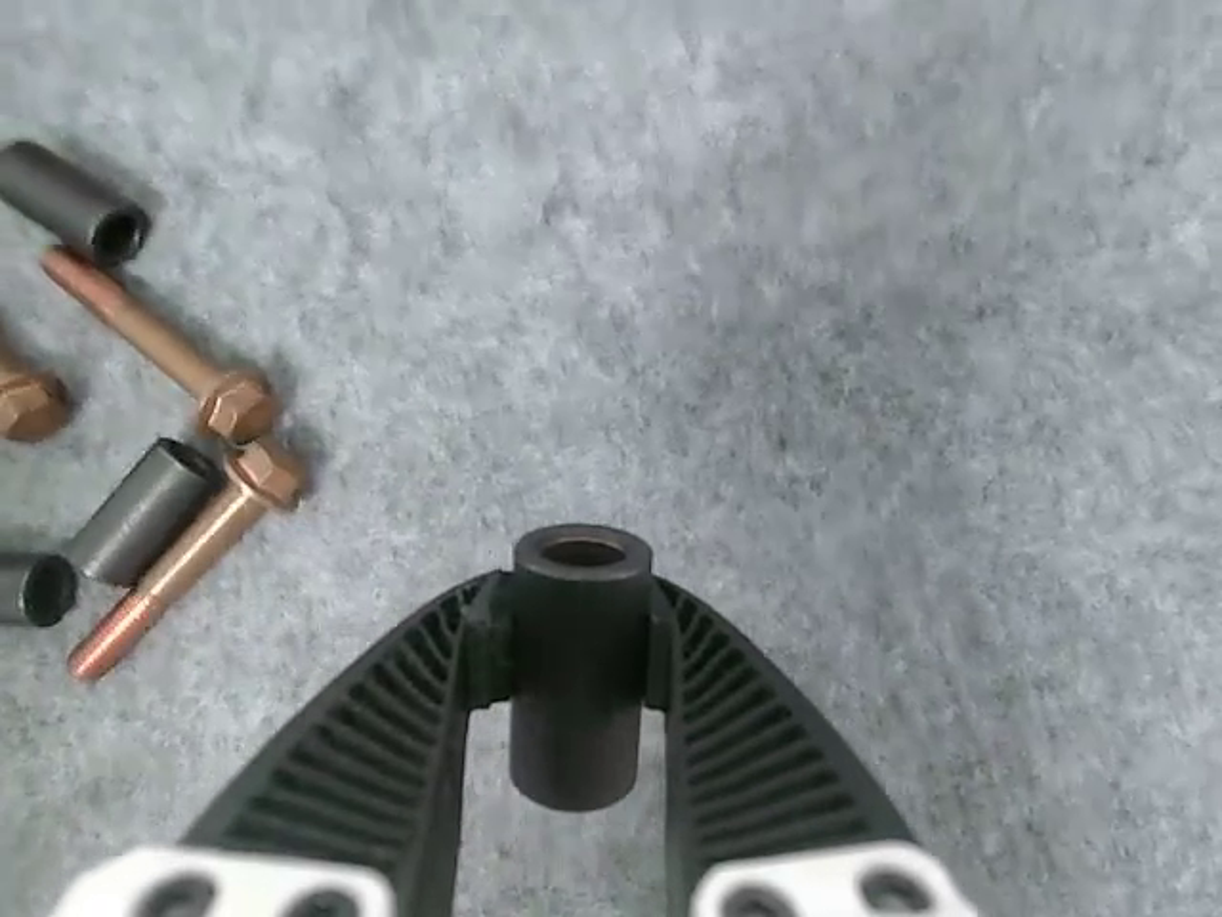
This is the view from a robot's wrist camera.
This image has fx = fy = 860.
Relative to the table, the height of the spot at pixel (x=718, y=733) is 0.115 metres.
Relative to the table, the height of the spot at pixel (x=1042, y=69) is 0.000 metres.
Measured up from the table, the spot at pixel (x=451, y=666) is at 0.106 metres.
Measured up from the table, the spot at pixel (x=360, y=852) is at 0.134 metres.
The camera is 0.215 metres above the table.
